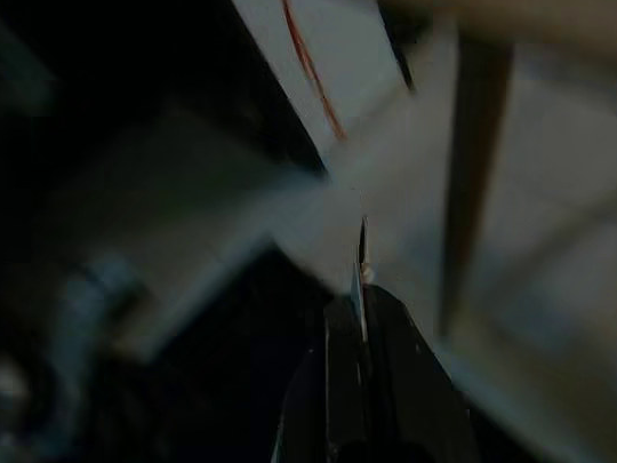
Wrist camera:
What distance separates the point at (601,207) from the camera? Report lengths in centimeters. 99.1 centimeters.
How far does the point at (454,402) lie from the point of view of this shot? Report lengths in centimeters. 7.2 centimeters.
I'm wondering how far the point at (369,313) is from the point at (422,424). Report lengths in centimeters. 2.6 centimeters.
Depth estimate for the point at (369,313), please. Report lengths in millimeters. 89 millimeters.
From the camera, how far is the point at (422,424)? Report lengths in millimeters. 67 millimeters.
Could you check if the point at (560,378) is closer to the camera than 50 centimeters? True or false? False.
